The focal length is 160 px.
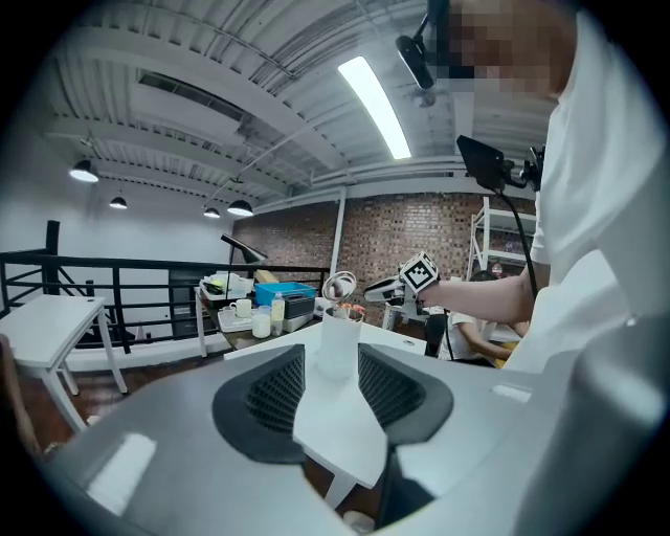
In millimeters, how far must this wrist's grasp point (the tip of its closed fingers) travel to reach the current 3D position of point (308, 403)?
423

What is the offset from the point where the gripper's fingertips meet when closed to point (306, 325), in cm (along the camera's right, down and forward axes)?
(-17.8, 30.0, 81.5)

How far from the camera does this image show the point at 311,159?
2705 mm

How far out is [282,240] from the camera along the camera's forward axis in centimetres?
403.2

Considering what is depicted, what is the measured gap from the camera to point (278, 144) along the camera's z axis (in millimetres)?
1749

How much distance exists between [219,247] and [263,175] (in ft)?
12.673

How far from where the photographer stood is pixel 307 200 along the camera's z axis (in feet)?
11.733

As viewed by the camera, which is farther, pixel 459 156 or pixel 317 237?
pixel 317 237

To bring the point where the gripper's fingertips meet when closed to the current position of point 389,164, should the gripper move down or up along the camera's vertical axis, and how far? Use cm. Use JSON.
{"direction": "up", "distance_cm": 151.6}

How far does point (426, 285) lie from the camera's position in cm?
36.1

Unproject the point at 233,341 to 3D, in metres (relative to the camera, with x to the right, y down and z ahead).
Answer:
(-0.449, 0.335, 0.602)

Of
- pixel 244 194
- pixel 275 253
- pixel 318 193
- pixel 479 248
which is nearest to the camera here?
pixel 479 248

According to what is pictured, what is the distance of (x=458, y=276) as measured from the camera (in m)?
1.876

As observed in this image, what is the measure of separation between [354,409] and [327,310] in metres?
0.338

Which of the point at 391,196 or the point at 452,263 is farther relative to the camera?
the point at 391,196

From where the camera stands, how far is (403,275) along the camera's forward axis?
361 mm

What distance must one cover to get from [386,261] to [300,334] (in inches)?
80.42

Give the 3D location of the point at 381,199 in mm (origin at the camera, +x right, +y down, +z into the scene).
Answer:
(823, -1181, 2556)

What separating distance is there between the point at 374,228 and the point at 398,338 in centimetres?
211.2

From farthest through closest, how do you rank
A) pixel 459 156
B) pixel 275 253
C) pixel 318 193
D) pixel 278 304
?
pixel 275 253 → pixel 318 193 → pixel 459 156 → pixel 278 304

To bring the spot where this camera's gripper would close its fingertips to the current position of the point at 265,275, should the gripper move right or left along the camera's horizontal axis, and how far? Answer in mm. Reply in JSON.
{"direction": "left", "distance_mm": 630}

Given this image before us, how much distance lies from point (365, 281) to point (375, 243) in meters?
0.665

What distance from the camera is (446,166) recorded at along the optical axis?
1653mm

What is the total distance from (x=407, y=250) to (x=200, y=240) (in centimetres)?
664.5

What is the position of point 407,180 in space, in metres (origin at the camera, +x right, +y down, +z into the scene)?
(1.222, -1.444, 2.293)

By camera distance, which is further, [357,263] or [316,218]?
[316,218]

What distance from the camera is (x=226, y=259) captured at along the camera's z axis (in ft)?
18.805
